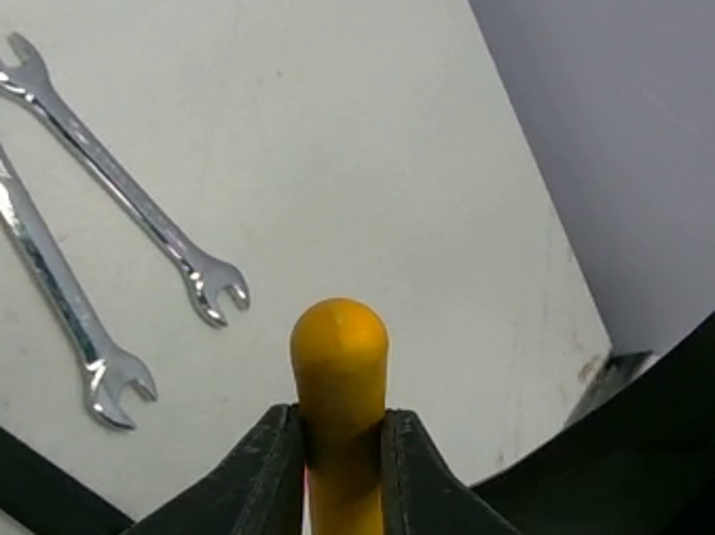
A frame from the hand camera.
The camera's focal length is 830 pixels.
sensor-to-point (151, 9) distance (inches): 15.2
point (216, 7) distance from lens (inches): 16.4
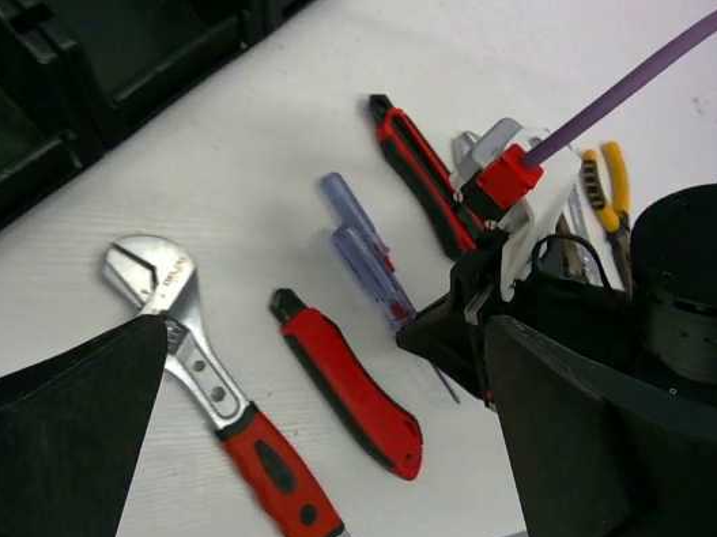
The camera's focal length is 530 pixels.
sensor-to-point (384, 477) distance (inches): 14.8
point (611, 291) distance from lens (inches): 10.3
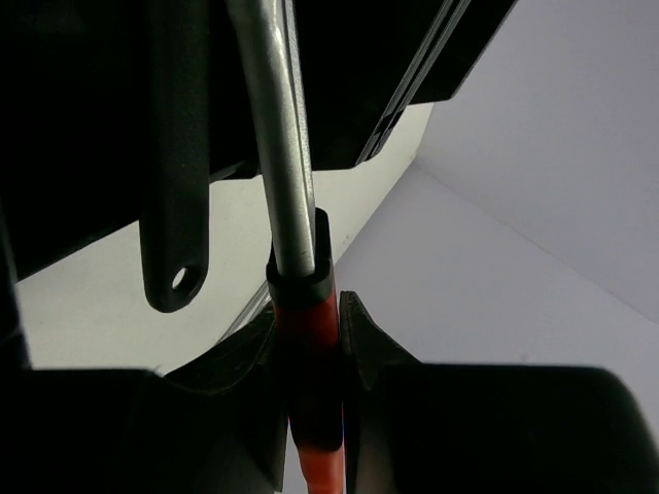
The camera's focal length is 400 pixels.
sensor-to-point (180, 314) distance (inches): 11.9
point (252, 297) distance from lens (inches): 17.8
